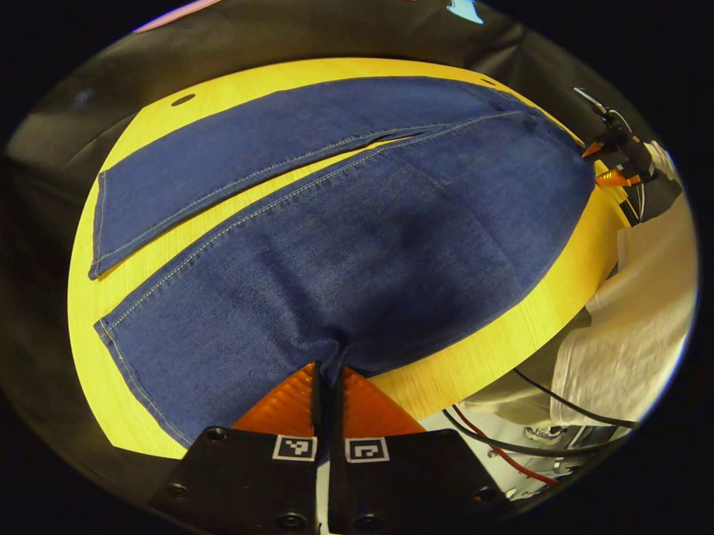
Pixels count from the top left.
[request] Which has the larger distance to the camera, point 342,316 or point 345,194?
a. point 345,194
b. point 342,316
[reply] a. point 345,194
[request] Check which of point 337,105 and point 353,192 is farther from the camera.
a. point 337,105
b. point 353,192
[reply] a. point 337,105
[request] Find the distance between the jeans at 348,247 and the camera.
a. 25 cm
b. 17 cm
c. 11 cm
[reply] b. 17 cm
